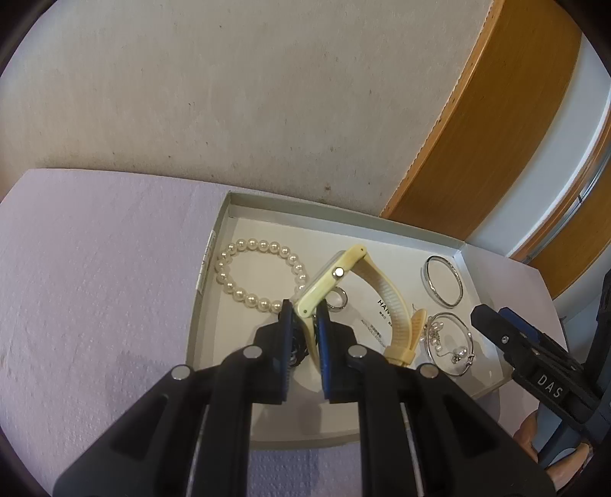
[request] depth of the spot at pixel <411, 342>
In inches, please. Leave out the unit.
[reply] 4.5
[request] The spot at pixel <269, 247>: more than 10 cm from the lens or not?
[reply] yep
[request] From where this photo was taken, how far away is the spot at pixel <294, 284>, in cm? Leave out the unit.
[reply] 18.5
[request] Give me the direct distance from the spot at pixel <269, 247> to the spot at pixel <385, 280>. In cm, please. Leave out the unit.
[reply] 11.3
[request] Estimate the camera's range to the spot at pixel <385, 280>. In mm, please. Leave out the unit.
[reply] 112
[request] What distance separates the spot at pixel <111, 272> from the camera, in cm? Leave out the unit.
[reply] 14.1
